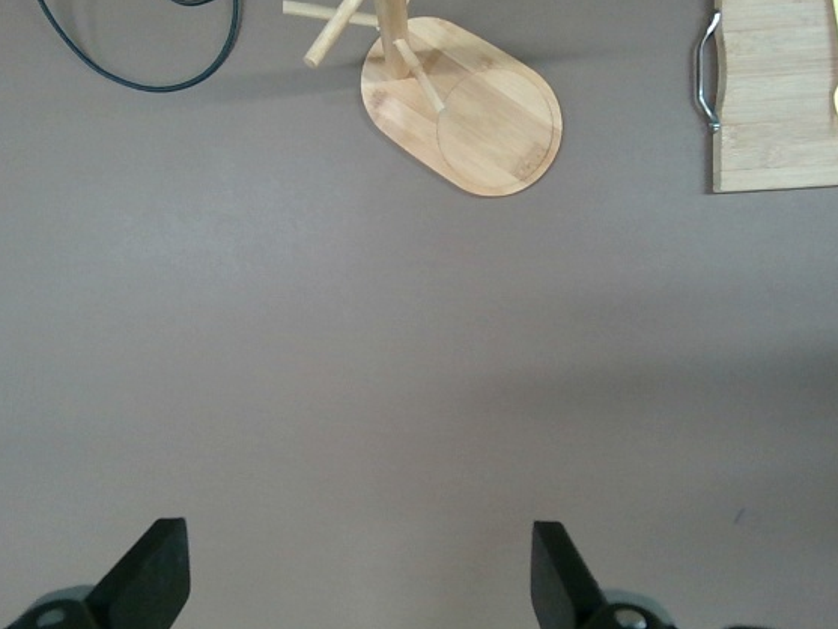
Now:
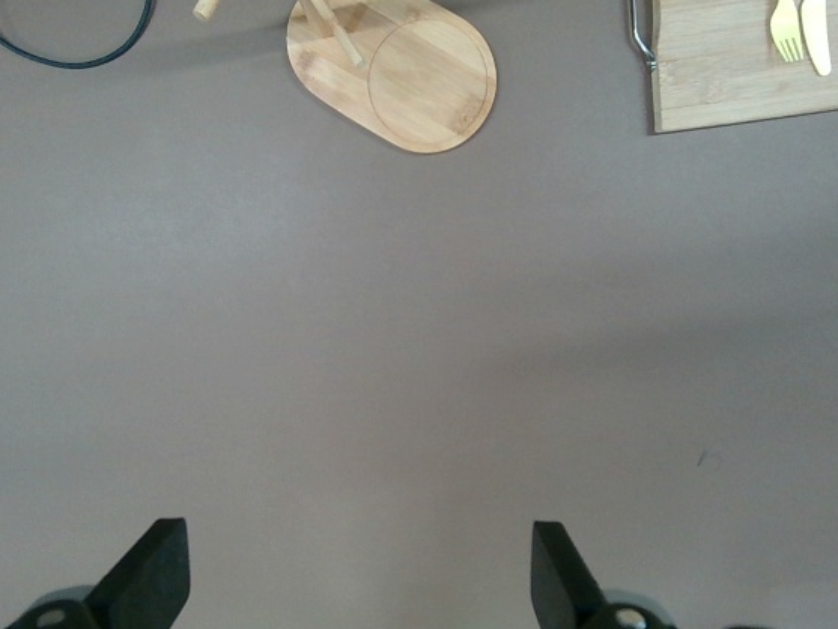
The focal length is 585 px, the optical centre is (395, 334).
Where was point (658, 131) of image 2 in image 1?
[716, 191]
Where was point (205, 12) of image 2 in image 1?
[315, 59]
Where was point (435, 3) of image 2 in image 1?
[508, 54]
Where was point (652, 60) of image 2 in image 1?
[715, 123]
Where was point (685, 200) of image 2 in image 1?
[738, 260]
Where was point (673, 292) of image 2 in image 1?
[720, 349]
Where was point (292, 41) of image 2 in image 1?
[367, 80]
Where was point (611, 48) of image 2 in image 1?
[675, 108]
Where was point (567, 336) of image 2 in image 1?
[613, 384]
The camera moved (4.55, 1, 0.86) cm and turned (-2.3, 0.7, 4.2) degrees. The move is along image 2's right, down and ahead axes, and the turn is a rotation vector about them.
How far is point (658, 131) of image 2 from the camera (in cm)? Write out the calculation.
Same point in image 1: (716, 191)
Lens distortion: small
Without the rotation = (716, 191) rotated by (2.3, -0.7, -4.2) degrees = (698, 144)
Parallax in x = 698 - 658 = 40 px
Pixels from centre = 698 - 395 = 303 px
Depth = (focal length · move right - pixels from centre · move ahead) / parallax = (585 · 4.55 - 303 · 0.86) / 40 = (2661.75 - 260.58) / 40 = 2401.17 / 40 = 60.0 cm
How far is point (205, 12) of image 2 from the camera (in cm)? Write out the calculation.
Same point in image 1: (315, 59)
Lens distortion: small
Without the rotation = (315, 59) rotated by (2.3, -0.7, -4.2) degrees = (285, 36)
Parallax in x = 285 - 205 = 80 px
Pixels from centre = 285 - 395 = -110 px
Depth = (focal length · move right - pixels from centre · move ahead) / parallax = (585 · 4.55 - (-110) · 0.86) / 80 = (2661.75 - (-94.6)) / 80 = 2756.35 / 80 = 34.5 cm
